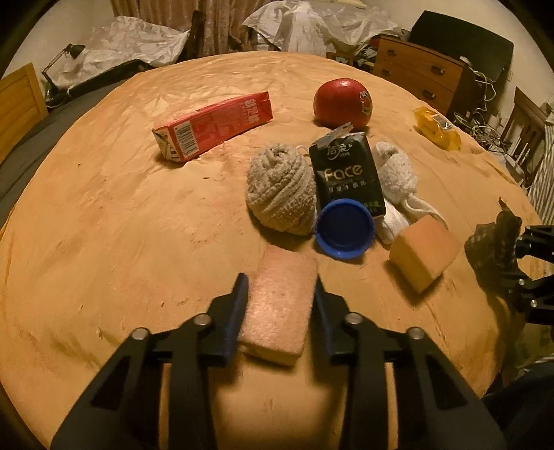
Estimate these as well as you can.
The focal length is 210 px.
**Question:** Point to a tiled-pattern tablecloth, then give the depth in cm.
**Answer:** no tiled-pattern tablecloth in view

**Question:** Give the pixel coordinates of the red ball.
**Answer:** (342, 101)

**Question:** Give the pixel coordinates of a grey sock ball.
**Answer:** (281, 193)

